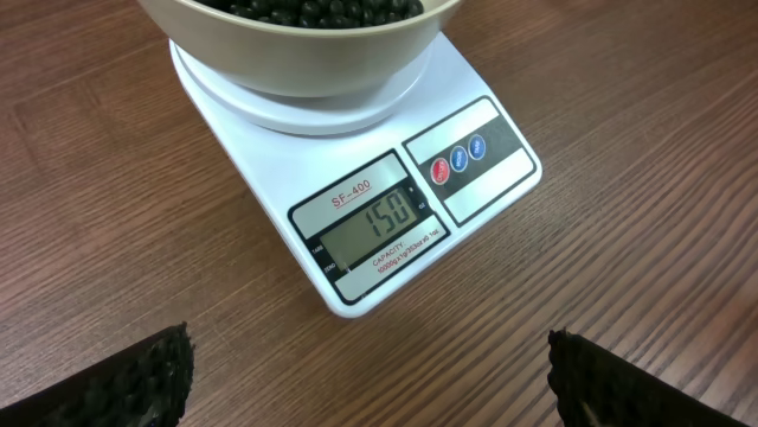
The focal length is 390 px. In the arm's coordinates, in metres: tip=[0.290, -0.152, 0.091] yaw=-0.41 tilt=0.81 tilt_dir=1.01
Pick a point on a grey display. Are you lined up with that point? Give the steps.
Grey display: at (373, 225)
Spot straight below the gripper: (344, 351)
Offset right in the image ≈ 0.010 m
Offset up in the image ≈ 0.061 m
Image right, in the arm's axes = (cos(yaw), sin(yaw)) = (cos(-0.41), sin(-0.41)) = (0.917, -0.399)
Image up, in the arm's axes = (-sin(yaw), cos(yaw)) = (0.399, 0.917)
Move = offset right × image right + offset up × image up = 0.010 × (0.917, -0.399) + 0.061 × (0.399, 0.917) = (0.034, 0.052) m
Goal = tip + move = (0.290, -0.152) + (0.034, 0.052) = (0.324, -0.100) m
Length of the move = √(0.034² + 0.052²) = 0.062 m
Lined up (within 0.02 m)? 0.062 ≥ 0.02, so no
